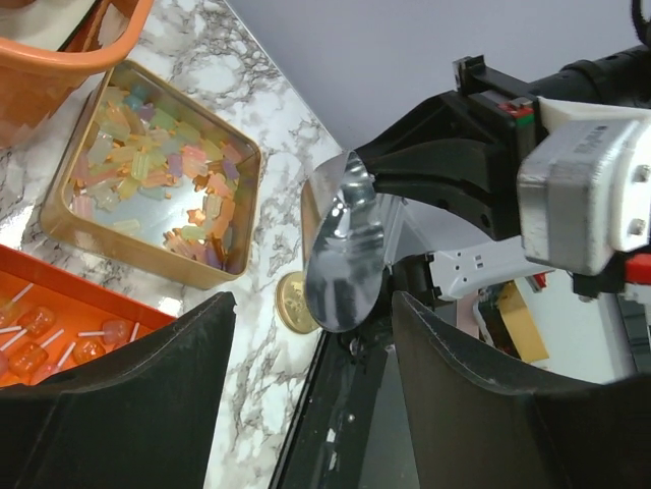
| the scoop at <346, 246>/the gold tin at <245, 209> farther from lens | the gold tin |
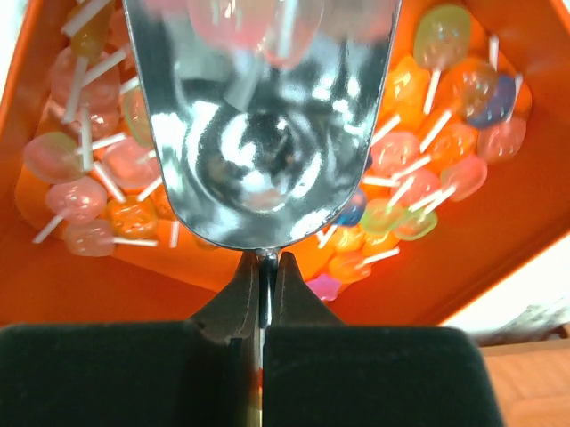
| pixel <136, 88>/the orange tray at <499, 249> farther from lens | the orange tray at <499, 249> |
